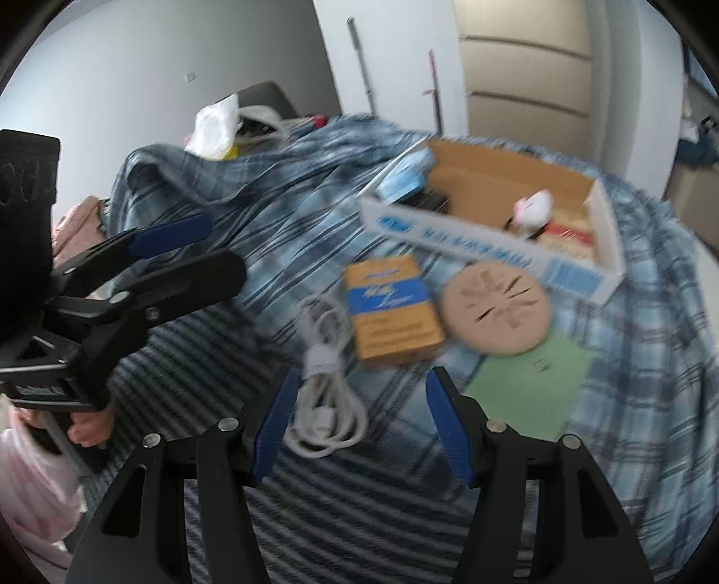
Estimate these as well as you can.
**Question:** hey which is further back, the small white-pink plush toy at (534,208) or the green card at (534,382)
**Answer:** the small white-pink plush toy

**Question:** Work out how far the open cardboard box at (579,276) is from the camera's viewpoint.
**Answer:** 16.2 centimetres

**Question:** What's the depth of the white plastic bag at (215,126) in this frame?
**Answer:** 36.8 centimetres

